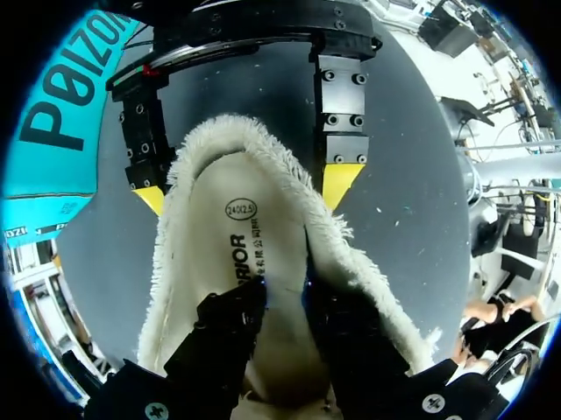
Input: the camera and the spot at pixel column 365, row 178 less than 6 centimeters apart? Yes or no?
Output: No
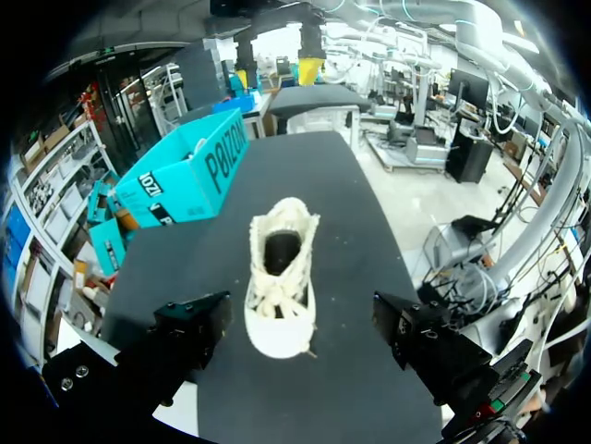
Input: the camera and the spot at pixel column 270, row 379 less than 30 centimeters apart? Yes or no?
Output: Yes
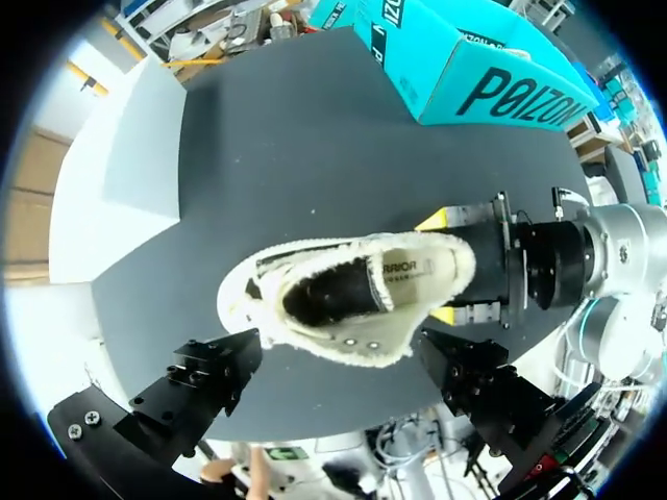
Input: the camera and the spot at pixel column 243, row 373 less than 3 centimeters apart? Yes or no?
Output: No
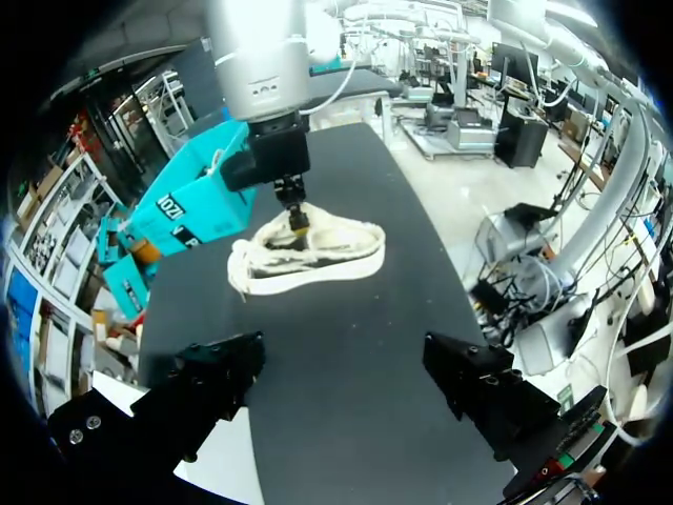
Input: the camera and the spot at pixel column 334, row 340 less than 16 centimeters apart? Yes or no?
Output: No
